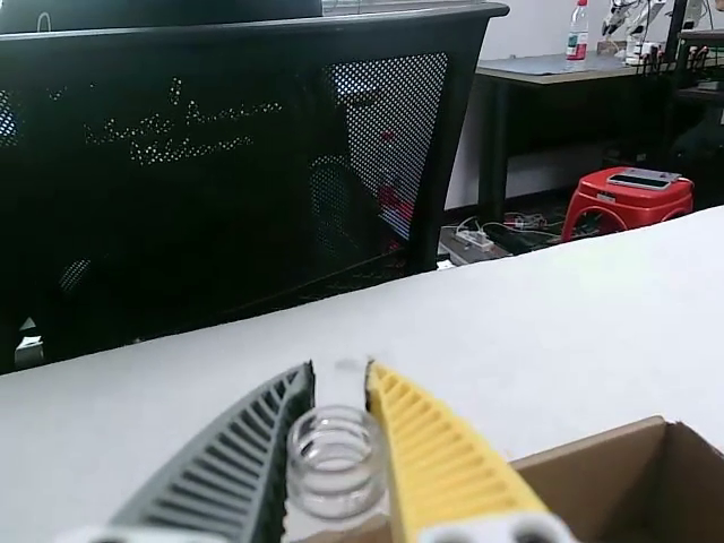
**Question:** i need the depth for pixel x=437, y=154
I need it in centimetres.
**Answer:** 46.9 centimetres

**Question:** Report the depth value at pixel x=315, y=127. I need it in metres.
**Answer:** 0.419 metres

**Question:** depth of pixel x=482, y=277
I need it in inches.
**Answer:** 14.1 inches

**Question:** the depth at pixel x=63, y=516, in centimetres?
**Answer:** 21.4 centimetres

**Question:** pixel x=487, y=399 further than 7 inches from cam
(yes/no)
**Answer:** Yes

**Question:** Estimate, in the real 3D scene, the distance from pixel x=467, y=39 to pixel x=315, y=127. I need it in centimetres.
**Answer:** 14.5 centimetres

